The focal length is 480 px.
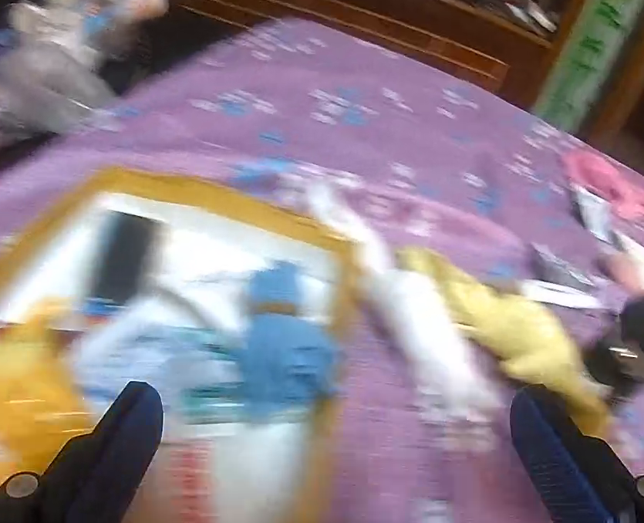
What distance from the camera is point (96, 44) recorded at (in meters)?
0.959

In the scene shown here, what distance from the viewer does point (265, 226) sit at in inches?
12.01

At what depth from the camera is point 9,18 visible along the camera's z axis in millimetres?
864

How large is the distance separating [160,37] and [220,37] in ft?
0.583

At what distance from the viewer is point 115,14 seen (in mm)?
961

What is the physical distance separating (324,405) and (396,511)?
7.1 centimetres

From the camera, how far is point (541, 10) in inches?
43.42

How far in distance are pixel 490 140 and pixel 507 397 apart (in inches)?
16.51

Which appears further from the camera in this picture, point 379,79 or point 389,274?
point 379,79

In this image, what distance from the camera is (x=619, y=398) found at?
0.282 metres

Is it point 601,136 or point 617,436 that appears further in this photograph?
point 601,136

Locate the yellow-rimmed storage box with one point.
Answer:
(89, 339)

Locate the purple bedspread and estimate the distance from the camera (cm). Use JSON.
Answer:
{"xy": [382, 108], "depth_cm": 57.3}

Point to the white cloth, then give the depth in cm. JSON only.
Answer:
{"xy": [421, 332], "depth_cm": 28.0}

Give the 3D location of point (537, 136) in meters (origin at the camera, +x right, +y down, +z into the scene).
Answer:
(0.342, -0.198, 0.683)

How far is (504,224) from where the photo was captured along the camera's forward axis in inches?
17.92

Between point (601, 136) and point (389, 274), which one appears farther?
point (601, 136)

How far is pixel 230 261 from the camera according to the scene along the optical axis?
298mm

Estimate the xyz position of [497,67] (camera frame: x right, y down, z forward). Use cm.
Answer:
(48.8, -54.0, 117.9)

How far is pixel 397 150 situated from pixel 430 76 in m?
0.292
